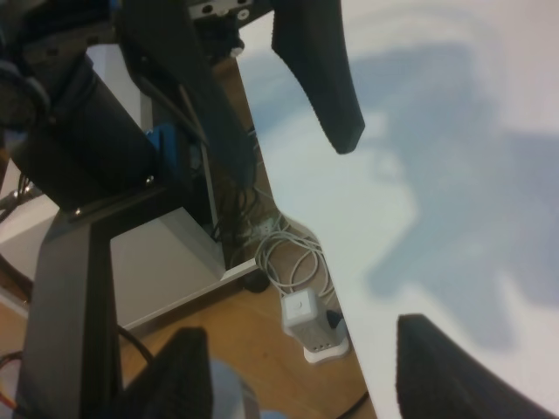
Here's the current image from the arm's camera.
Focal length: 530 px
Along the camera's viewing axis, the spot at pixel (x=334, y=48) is 0.19 m out.
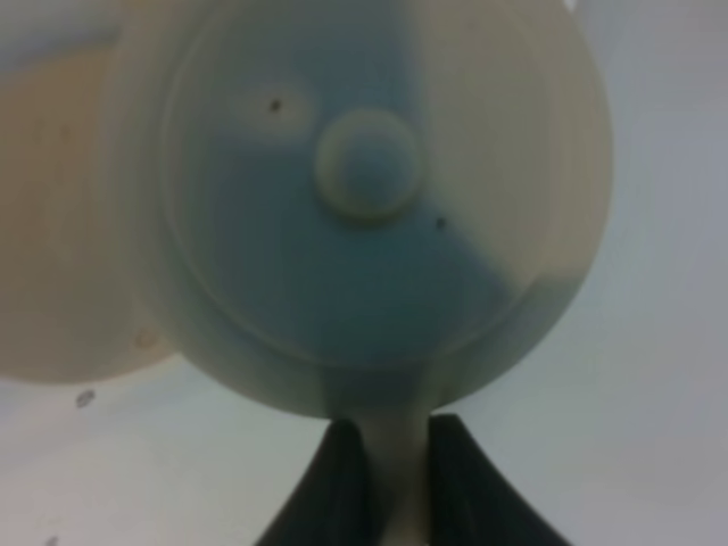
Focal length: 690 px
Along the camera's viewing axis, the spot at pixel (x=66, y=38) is 0.17 m out.
